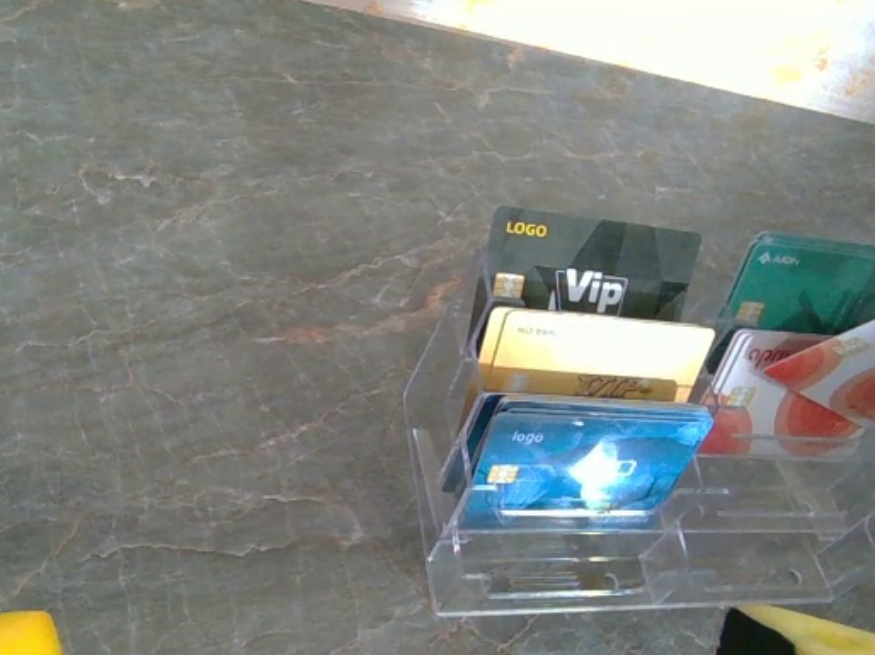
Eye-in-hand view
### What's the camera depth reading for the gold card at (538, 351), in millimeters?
236 millimeters

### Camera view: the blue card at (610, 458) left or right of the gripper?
right

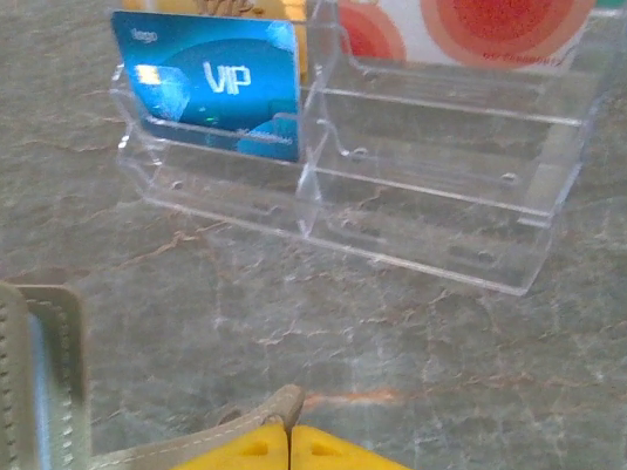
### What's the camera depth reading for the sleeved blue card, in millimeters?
193 millimeters

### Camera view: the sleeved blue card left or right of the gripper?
left

